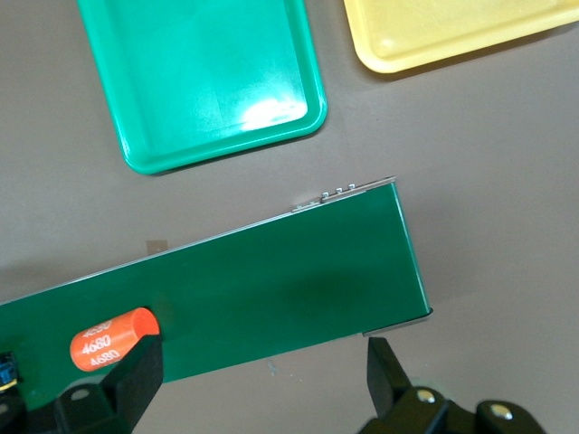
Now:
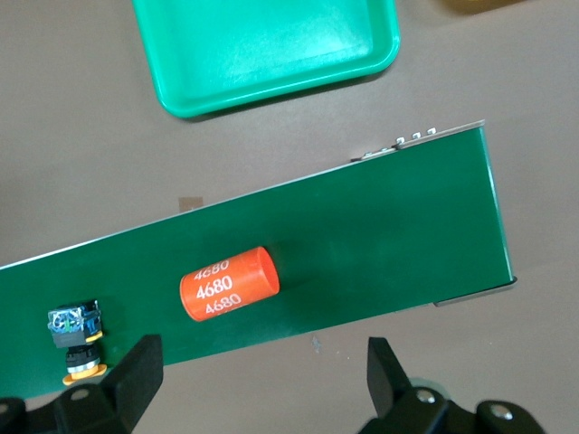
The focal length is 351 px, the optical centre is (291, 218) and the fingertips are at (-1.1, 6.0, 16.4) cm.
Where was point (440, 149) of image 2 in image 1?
[358, 202]
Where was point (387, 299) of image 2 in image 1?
[321, 330]
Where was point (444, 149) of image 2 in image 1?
[362, 202]
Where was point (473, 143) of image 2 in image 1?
[387, 196]
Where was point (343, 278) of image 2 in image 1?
[281, 313]
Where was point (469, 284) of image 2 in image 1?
[391, 316]
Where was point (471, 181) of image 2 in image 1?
[387, 228]
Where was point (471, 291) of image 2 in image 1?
[393, 323]
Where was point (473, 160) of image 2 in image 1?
[388, 210]
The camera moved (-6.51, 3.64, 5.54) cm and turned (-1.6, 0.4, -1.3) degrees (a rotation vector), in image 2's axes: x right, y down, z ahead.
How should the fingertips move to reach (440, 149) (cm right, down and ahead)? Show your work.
In image 1: (358, 202)
Lens distortion: small
Corrected for the turn = (358, 202) rotated by (1.6, -0.4, 1.3) degrees = (356, 194)
Shift in x = 356 - 440 = -84 px
Pixels from centre = 356 - 291 = 65 px
Depth = (focal length × move right - pixels from centre × move ahead) / shift = (351 × (-6.51) - 65 × 5.54) / (-84) = (-2285.01 - 360.1) / (-84) = -2645.11 / (-84) = 31.5 cm
Right of the camera = (x - centre x) × depth / focal length = (440 - 291) × 31.5 / 351 = 13.4 cm
Down from the camera = (y - centre y) × depth / focal length = (149 - 218) × 31.5 / 351 = -6.2 cm
From the fingertips = (right, down, depth) - fingertips = (13.4, -6.2, 31.5) - (-1.1, 6.0, 16.4) = (14.5, -12.2, 15.1) cm
Between the fingers? no
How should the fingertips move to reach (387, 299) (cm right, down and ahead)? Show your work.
In image 1: (321, 330)
Lens distortion: small
Corrected for the turn = (321, 330) rotated by (1.6, -0.4, 1.3) degrees = (316, 320)
Shift in x = 316 - 387 = -71 px
Pixels from centre = 316 - 291 = 25 px
Depth = (focal length × move right - pixels from centre × move ahead) / shift = (351 × (-6.51) - 25 × 5.54) / (-71) = (-2285.01 - 138.5) / (-71) = -2423.51 / (-71) = 34.1 cm
Right of the camera = (x - centre x) × depth / focal length = (387 - 291) × 34.1 / 351 = 9.3 cm
Down from the camera = (y - centre y) × depth / focal length = (299 - 218) × 34.1 / 351 = 7.9 cm
From the fingertips = (right, down, depth) - fingertips = (9.3, 7.9, 34.1) - (-1.1, 6.0, 16.4) = (10.4, 1.9, 17.7) cm
Between the fingers? no
